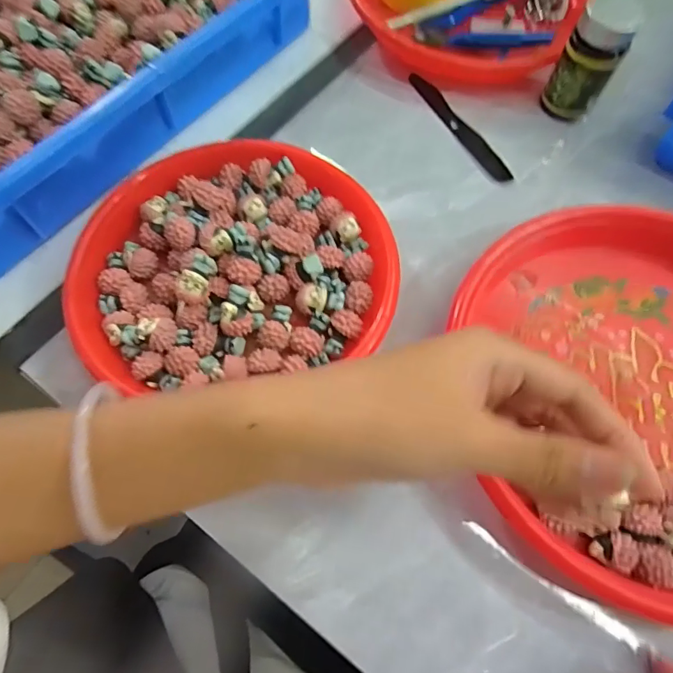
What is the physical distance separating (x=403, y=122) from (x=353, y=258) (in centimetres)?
14.9

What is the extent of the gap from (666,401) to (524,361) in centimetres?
17.2

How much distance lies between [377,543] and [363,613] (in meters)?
0.033

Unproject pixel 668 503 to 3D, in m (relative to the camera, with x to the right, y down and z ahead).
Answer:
(0.174, 0.087, 0.235)

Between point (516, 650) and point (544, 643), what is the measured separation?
15mm

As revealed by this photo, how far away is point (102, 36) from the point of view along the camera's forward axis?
32.4cm

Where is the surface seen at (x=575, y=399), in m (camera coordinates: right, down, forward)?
(0.088, 0.023, 0.165)

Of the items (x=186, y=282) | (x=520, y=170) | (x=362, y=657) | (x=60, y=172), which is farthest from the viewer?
(x=520, y=170)

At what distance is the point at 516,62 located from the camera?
382 mm

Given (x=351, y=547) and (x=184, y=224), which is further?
(x=184, y=224)

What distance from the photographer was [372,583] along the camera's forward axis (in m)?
0.233

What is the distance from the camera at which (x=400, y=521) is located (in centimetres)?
24.5

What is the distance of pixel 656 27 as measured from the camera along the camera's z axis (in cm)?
41.5

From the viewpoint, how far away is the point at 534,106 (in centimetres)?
36.9

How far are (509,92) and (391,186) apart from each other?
5.65 inches

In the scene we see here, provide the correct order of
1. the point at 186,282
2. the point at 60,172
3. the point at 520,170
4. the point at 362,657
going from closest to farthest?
the point at 362,657 → the point at 186,282 → the point at 60,172 → the point at 520,170

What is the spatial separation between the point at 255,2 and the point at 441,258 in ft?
0.749

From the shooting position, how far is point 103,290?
28.1cm

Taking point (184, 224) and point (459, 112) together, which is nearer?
point (184, 224)

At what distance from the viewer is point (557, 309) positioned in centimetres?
29.7

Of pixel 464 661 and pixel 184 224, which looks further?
pixel 184 224

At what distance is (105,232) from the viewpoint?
291mm

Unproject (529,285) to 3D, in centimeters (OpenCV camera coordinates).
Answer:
(13.0, -3.4, 30.3)
